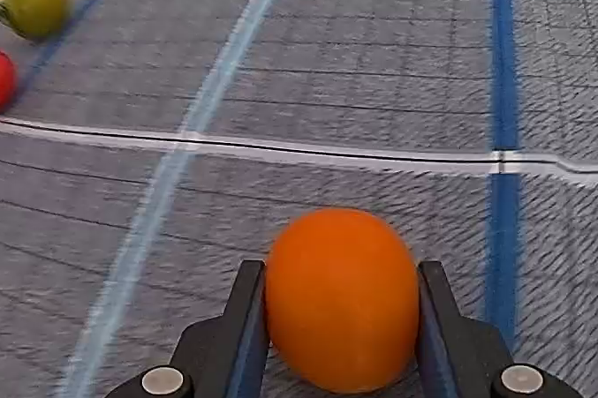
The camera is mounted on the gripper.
Q1. how wide the orange fruit is, in meters? Digits only.
A1. 0.03

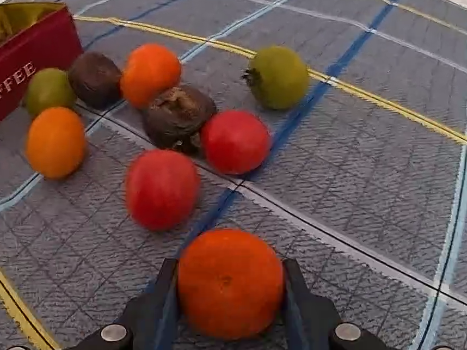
Q2. how wide the round orange fruit located at 230,282 is, in meters? Digits only.
A2. 0.03

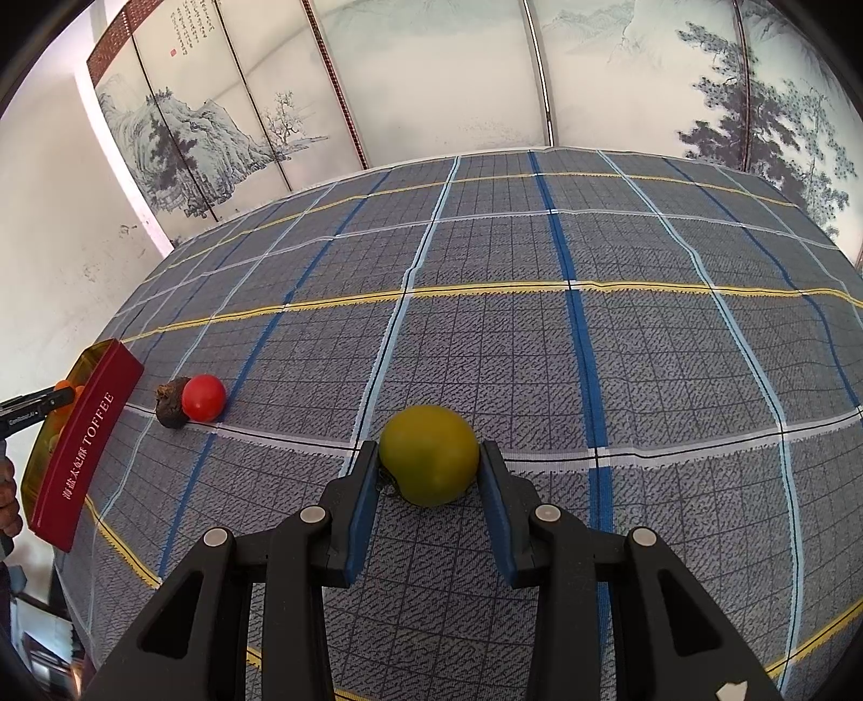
Q3. how wide the yellow-green round fruit located at 429,456 is, in meters? Digits only.
A3. 0.04

